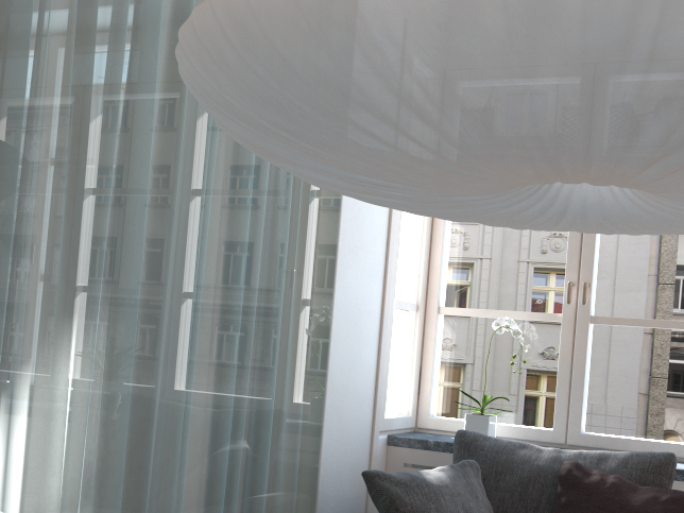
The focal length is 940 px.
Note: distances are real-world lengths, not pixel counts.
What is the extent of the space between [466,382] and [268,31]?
63047 mm

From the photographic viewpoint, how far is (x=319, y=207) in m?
3.31

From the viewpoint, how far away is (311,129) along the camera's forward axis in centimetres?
147

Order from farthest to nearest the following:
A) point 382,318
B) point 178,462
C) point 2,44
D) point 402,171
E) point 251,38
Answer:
point 382,318, point 178,462, point 2,44, point 402,171, point 251,38

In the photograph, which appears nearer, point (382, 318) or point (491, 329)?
point (382, 318)

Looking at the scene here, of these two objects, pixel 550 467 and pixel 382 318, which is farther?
pixel 382 318

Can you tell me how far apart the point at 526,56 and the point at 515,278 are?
62569 millimetres

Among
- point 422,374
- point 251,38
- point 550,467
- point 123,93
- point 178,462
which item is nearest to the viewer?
point 251,38

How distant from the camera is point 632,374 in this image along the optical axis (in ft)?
189

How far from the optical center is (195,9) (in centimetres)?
141

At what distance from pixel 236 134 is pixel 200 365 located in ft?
3.66

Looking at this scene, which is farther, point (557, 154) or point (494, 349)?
point (494, 349)

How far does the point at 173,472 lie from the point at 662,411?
5774cm

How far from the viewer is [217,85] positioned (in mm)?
1511

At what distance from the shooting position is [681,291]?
57.7m

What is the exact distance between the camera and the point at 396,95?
4.20 ft

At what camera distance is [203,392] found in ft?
8.81

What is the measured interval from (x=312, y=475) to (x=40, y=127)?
1.70 m

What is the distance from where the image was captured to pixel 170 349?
8.34ft

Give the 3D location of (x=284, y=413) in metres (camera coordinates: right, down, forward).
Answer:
(-0.19, 0.53, 3.12)

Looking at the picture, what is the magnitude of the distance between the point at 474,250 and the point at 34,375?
63.0m

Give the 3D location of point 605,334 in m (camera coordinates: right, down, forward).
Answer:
(16.80, 4.91, 58.89)

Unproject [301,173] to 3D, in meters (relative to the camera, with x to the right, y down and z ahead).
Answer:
(-0.08, -0.16, 1.80)
